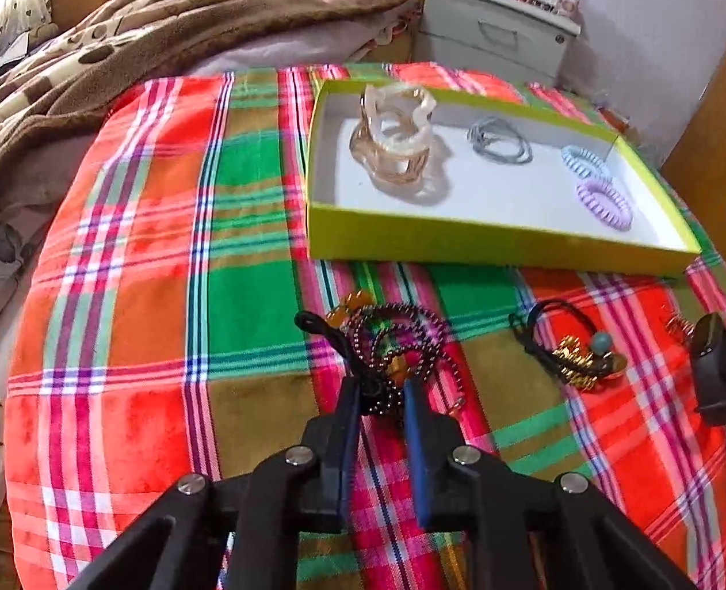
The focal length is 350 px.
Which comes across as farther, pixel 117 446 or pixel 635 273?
pixel 635 273

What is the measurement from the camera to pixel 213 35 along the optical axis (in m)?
0.380

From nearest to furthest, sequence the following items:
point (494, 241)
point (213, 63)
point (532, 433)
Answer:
point (532, 433) → point (494, 241) → point (213, 63)

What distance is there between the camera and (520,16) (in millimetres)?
588

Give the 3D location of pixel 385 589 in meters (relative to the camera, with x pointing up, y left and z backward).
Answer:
(-0.106, -0.007, -0.095)

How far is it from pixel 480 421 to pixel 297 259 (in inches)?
4.41

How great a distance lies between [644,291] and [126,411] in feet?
0.986

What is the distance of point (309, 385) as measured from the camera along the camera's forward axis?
0.136 meters

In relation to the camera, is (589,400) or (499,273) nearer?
(589,400)

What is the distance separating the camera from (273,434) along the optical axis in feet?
0.403

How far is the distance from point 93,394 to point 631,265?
303mm

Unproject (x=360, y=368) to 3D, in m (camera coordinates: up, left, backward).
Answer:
(-0.028, 0.001, -0.135)

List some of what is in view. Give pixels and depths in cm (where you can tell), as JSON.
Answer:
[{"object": "blue coil tie", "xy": [584, 162]}, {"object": "yellow-green box", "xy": [501, 243], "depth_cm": 16.1}, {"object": "dark beaded bracelet", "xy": [403, 338]}, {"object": "brown blanket", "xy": [99, 60]}, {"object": "plaid cloth", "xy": [156, 303], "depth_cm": 14.8}, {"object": "purple coil tie", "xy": [605, 201]}]

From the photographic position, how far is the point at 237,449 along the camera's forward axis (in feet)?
0.387

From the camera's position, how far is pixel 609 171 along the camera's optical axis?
261 mm

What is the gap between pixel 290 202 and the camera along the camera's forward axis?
192mm

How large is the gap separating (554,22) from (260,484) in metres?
0.969

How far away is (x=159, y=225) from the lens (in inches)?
6.82
